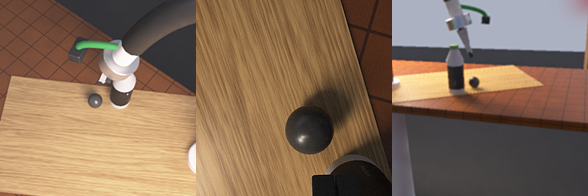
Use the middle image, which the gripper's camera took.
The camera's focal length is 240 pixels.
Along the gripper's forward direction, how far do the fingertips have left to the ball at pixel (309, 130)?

69mm

